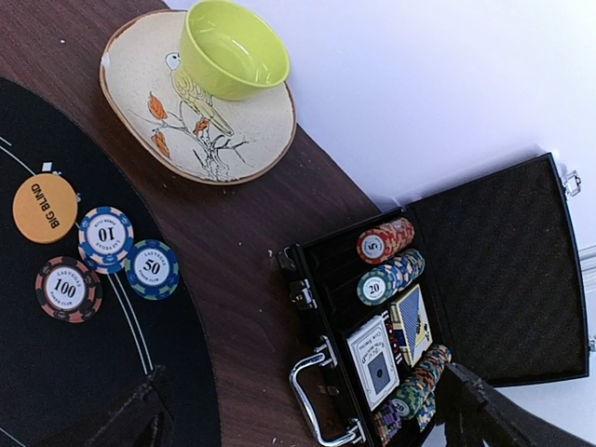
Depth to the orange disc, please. approx. 16.3 cm
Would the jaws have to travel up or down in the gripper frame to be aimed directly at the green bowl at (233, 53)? up
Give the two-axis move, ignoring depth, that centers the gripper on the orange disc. 17.6 cm to the left / 3.1 cm up
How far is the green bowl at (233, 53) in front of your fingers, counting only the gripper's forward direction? approx. 27.4 cm
